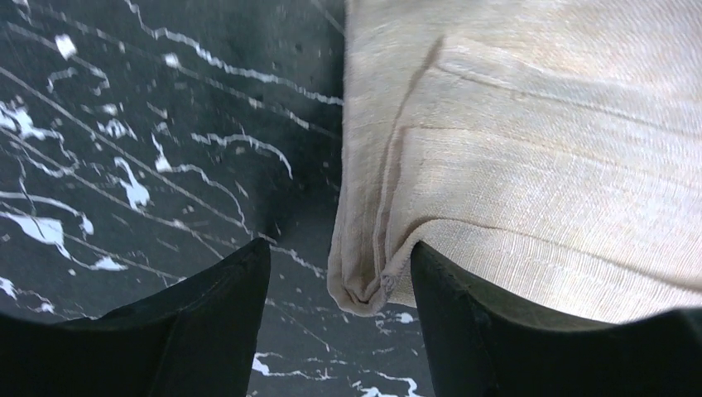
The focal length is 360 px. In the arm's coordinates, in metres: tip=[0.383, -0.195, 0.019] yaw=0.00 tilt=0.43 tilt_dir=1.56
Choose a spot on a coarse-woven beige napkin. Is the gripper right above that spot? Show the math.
Coarse-woven beige napkin: at (522, 153)
Going straight down, the gripper lands at: (338, 244)
Offset right in the picture ≈ 0.068 m
Offset up in the picture ≈ 0.040 m
Picture right, in the arm's axes = (cos(yaw), sin(yaw)) = (cos(0.00), sin(0.00)) = (1.000, 0.000)
Picture up, in the arm's axes = (-sin(yaw), cos(yaw)) = (0.000, 1.000)
Move = offset right · picture right + offset up · picture up = 0.068 · (1.000, 0.000) + 0.040 · (0.000, 1.000) = (0.068, 0.040) m
Goal = tip + move = (0.383, -0.195) + (0.068, 0.040) = (0.451, -0.155) m
Length of the move = √(0.068² + 0.040²) = 0.079 m
Lined up (within 0.02 m)? 0.079 ≥ 0.02, so no
